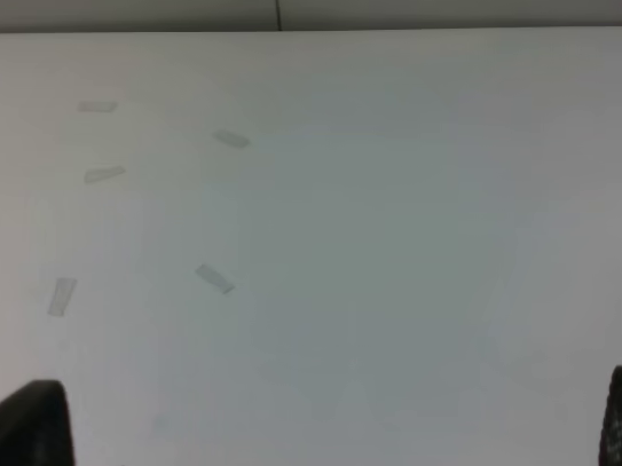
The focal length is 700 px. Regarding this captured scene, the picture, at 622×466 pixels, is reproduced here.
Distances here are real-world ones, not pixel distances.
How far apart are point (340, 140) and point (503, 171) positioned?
13.1 centimetres

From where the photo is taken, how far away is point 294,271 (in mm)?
480

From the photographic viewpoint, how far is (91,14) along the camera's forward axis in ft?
2.294

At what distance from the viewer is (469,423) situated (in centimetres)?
39.8

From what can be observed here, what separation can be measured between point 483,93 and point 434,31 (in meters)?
0.103

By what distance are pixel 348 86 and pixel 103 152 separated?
0.217 m

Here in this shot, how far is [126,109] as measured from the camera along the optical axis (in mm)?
609

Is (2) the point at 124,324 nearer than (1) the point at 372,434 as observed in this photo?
No

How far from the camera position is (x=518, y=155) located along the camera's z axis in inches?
21.63

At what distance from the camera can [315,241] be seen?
1.636 ft

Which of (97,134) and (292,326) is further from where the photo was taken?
(97,134)

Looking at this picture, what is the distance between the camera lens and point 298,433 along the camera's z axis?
399 millimetres

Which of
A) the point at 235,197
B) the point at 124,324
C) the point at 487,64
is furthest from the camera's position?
the point at 487,64

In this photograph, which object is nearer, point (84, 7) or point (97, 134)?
point (97, 134)

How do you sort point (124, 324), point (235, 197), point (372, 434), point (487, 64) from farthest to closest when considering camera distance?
point (487, 64) > point (235, 197) > point (124, 324) > point (372, 434)

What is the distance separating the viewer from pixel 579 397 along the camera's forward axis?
1.332 feet

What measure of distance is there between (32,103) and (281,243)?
0.281 meters

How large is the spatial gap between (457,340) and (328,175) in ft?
0.571

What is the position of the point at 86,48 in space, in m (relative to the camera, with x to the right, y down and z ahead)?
(-0.215, -0.176, 0.677)

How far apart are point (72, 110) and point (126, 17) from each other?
0.140 m

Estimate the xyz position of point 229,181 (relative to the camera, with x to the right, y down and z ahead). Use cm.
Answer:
(-6.3, -4.0, 54.3)

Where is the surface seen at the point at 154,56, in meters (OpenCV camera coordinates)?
(-0.147, -0.165, 0.662)

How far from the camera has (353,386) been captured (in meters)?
0.418
